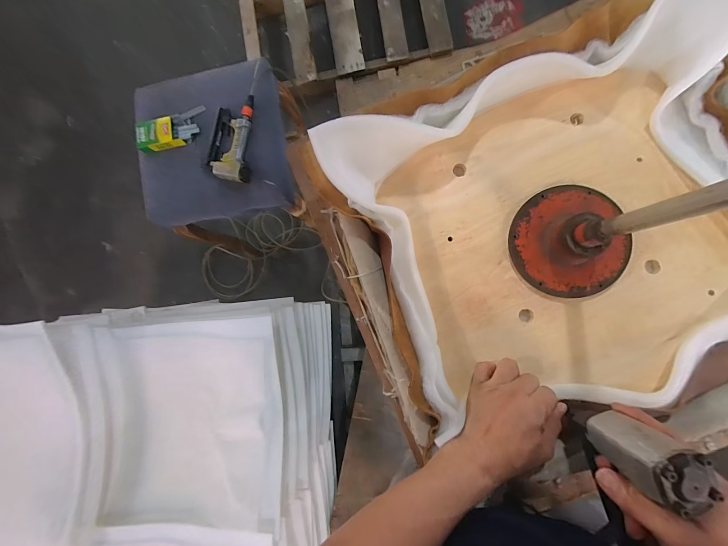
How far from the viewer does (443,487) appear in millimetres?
337

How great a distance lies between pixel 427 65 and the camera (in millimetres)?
1454

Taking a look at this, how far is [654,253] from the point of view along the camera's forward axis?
0.408m

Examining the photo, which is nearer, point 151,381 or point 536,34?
point 536,34

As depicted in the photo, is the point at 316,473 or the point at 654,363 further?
the point at 316,473

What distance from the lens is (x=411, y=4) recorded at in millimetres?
1510

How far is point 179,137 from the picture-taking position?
0.886 m

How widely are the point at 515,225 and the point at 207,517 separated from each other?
40.41 inches

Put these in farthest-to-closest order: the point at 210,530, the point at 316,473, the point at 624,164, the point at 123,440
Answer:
the point at 316,473 > the point at 123,440 > the point at 210,530 > the point at 624,164

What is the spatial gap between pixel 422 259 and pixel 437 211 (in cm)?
7.2

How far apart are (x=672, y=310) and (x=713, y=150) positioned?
0.677 ft

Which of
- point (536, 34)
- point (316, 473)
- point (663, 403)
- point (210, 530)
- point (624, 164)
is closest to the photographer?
point (663, 403)

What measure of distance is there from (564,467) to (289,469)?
0.848 m

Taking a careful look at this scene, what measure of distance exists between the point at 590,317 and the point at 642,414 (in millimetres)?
120

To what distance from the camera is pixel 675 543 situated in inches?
10.16

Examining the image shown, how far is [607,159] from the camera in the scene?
0.422 meters

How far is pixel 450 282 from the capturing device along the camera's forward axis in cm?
44.2

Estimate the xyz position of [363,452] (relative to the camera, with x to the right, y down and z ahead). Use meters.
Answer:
(-0.003, 0.706, 1.238)

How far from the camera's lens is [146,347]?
986 millimetres

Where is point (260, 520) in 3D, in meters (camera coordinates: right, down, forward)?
(-0.271, 0.648, 0.827)

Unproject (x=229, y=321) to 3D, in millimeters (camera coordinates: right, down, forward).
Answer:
(-406, 146, 951)

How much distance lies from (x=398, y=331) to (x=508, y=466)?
7.40 inches

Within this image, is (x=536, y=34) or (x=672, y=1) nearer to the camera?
(x=672, y=1)
